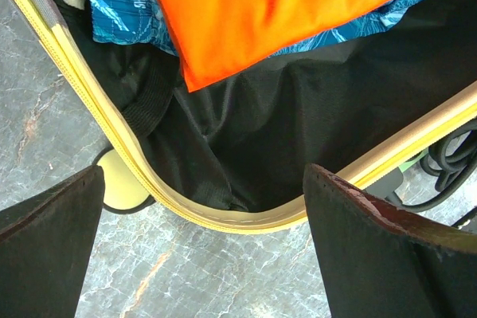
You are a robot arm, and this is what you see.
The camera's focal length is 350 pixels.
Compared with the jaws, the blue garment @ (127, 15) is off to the left.
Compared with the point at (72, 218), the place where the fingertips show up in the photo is higher.
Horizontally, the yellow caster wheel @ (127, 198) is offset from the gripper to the left.
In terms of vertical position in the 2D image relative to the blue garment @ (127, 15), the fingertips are further down.
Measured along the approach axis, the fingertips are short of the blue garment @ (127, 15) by 12 cm.
